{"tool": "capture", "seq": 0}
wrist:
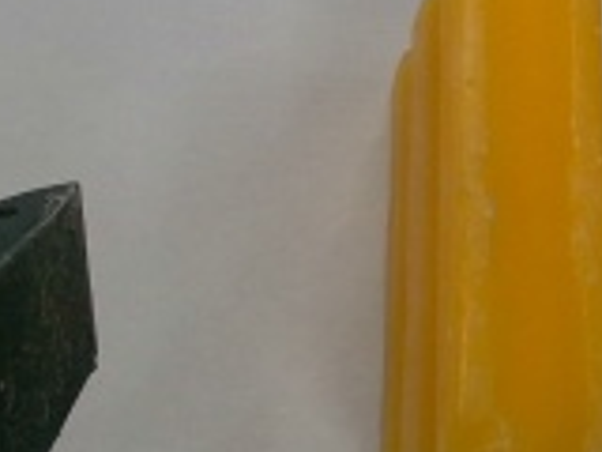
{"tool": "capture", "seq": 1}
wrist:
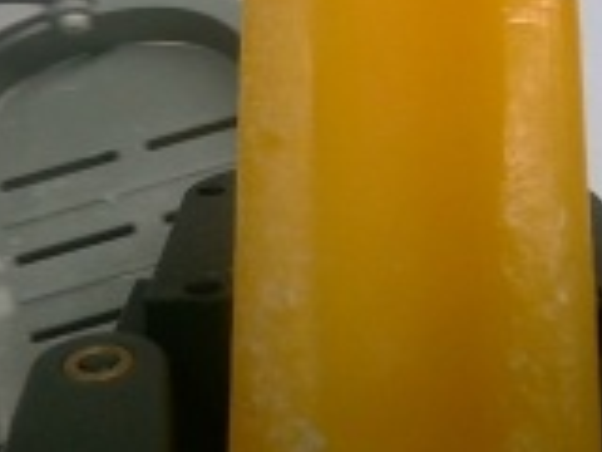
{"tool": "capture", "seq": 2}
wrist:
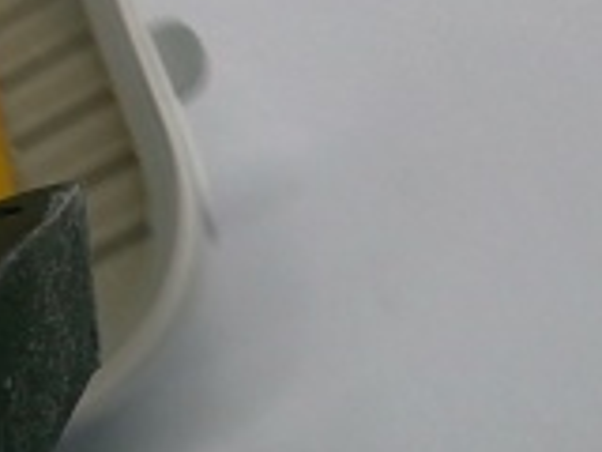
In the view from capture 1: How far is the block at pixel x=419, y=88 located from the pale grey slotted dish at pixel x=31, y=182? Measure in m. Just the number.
0.12
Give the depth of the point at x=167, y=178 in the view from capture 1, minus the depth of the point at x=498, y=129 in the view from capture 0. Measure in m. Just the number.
0.03
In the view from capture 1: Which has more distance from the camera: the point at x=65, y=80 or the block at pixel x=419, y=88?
point at x=65, y=80
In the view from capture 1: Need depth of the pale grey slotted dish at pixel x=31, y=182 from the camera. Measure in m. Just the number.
0.17
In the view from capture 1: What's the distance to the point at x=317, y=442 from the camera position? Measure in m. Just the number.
0.07
